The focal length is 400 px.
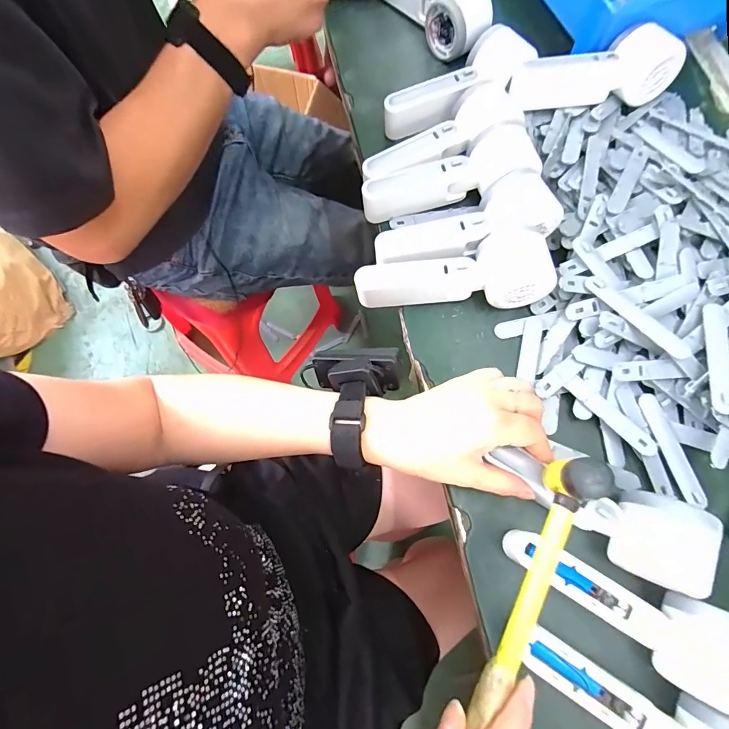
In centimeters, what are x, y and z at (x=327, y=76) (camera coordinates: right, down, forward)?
(-11.7, -91.6, 127.8)

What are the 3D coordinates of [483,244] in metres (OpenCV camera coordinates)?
(0.105, -0.105, 0.353)

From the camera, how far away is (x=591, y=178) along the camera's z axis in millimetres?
383

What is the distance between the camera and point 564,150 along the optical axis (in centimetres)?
40.3

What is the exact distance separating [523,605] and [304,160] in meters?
0.736

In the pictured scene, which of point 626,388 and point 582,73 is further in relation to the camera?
point 582,73

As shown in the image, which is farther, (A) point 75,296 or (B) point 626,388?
(A) point 75,296

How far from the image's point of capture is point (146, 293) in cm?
68.6

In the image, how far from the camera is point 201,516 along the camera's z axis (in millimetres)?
226

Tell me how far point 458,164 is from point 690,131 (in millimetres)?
265

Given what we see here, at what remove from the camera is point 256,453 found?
0.314 meters

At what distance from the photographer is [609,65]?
0.397 metres

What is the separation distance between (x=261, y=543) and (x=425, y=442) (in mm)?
170

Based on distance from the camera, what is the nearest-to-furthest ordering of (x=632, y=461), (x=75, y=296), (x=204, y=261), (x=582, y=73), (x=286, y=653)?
(x=286, y=653)
(x=632, y=461)
(x=582, y=73)
(x=204, y=261)
(x=75, y=296)

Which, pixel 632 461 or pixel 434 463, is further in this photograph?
pixel 632 461

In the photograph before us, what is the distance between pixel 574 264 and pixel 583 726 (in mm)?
365

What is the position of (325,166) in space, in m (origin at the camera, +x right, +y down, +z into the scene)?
(-0.073, -0.374, 0.758)

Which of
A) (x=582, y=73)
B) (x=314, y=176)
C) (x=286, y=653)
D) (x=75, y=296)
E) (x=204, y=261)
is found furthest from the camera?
(x=75, y=296)

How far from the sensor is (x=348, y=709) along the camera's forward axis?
387 millimetres

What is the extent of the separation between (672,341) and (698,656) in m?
0.213

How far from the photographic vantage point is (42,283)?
115.5 cm

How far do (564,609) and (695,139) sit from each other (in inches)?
18.47

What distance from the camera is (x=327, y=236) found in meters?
0.643
